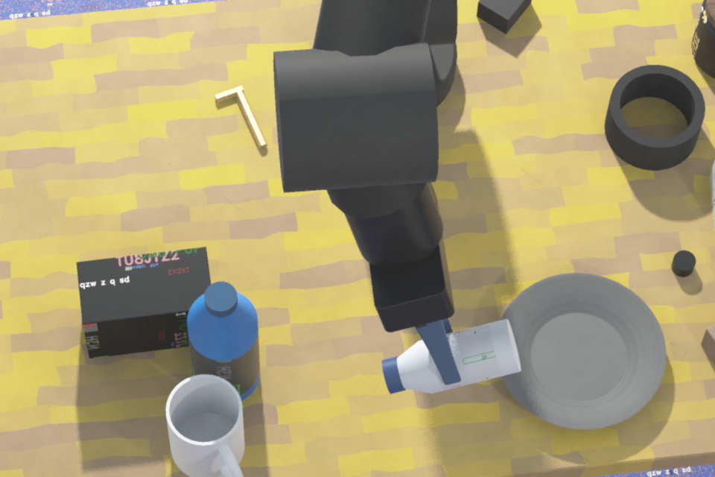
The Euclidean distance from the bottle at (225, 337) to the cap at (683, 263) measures 0.5 m.
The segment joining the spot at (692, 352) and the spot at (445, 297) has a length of 0.5 m.
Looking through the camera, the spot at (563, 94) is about 2.4 m away.
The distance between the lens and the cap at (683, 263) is 2.3 m.
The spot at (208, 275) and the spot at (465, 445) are 0.3 m apart.
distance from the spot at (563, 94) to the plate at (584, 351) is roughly 0.3 m
